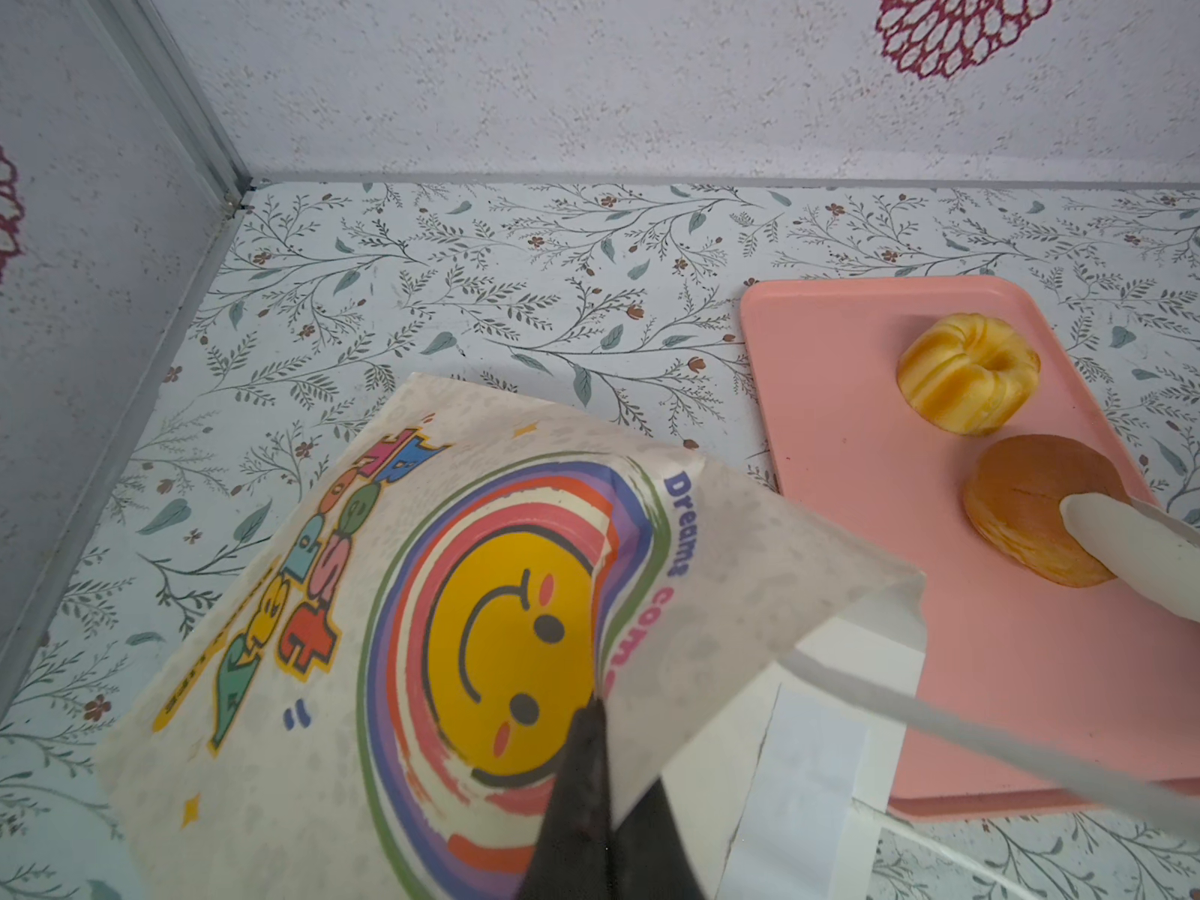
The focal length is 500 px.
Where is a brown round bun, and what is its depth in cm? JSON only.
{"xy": [1035, 499], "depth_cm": 32.4}
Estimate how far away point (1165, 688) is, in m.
0.314
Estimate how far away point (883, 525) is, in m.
0.361
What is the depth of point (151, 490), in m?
0.366
